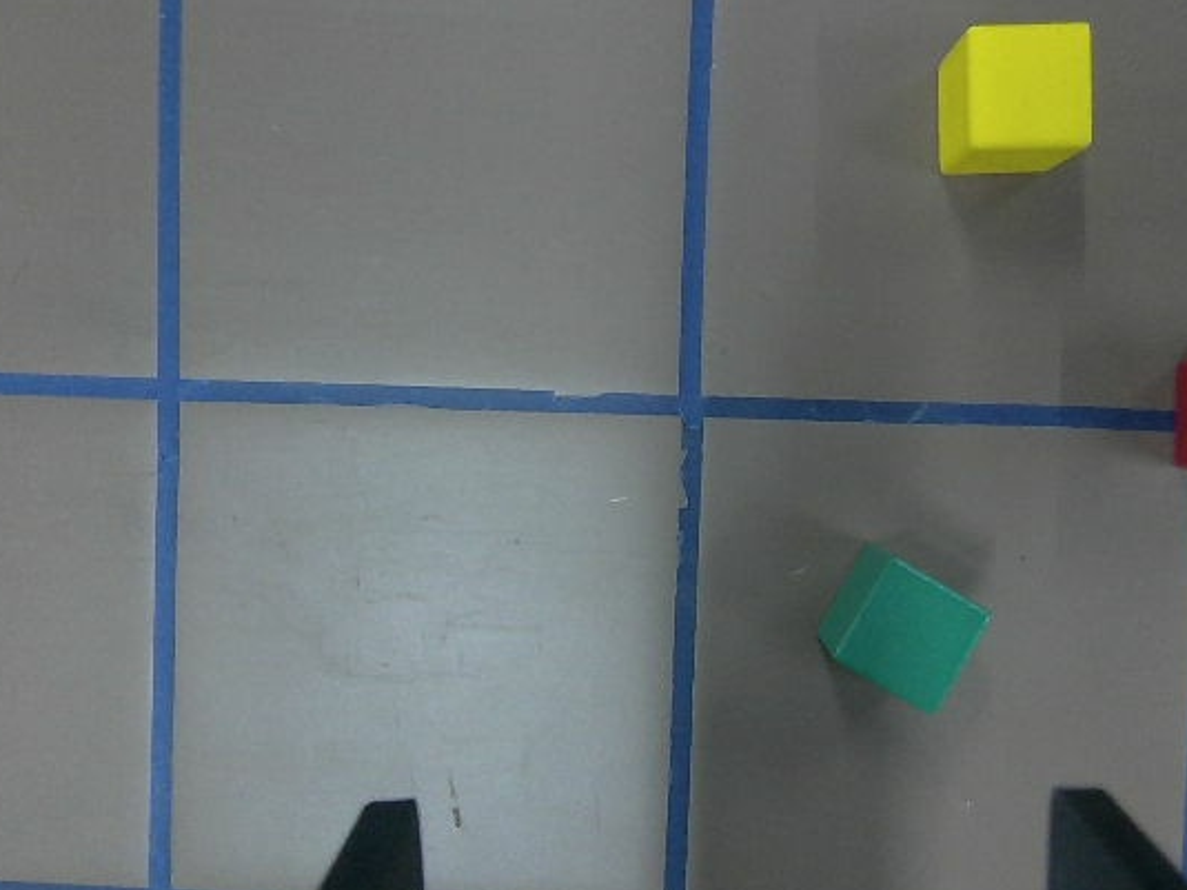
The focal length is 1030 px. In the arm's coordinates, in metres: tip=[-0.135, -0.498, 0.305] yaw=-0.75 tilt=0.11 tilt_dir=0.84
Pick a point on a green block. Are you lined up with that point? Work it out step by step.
Green block: at (899, 626)
Where the gripper would land: (682, 573)
Offset right in the image ≈ 0.087 m
Offset up in the image ≈ -0.017 m
Image right, in the arm's axes = (cos(yaw), sin(yaw)) = (cos(-0.75), sin(-0.75)) = (0.732, -0.682)
Image up, in the arm's axes = (-sin(yaw), cos(yaw)) = (0.682, 0.732)
Move = offset right × image right + offset up × image up = 0.087 × (0.732, -0.682) + (-0.017) × (0.682, 0.732) = (0.052, -0.072) m
Goal = tip + move = (-0.135, -0.498) + (0.052, -0.072) = (-0.083, -0.570) m
Distance to move = √(0.052² + (-0.072)²) = 0.089 m
Lined up (within 0.02 m)? 0.089 ≥ 0.02, so no
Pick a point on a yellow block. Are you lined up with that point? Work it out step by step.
Yellow block: at (1012, 83)
Where the gripper would land: (682, 573)
Offset right in the image ≈ 0.135 m
Offset up in the image ≈ 0.202 m
Image right, in the arm's axes = (cos(yaw), sin(yaw)) = (cos(-0.75), sin(-0.75)) = (0.732, -0.682)
Image up, in the arm's axes = (-sin(yaw), cos(yaw)) = (0.682, 0.732)
Move = offset right × image right + offset up × image up = 0.135 × (0.732, -0.682) + 0.202 × (0.682, 0.732) = (0.237, 0.056) m
Goal = tip + move = (-0.135, -0.498) + (0.237, 0.056) = (0.102, -0.442) m
Distance to move = √(0.237² + 0.056²) = 0.244 m
Lined up (within 0.02 m)? 0.244 ≥ 0.02, so no
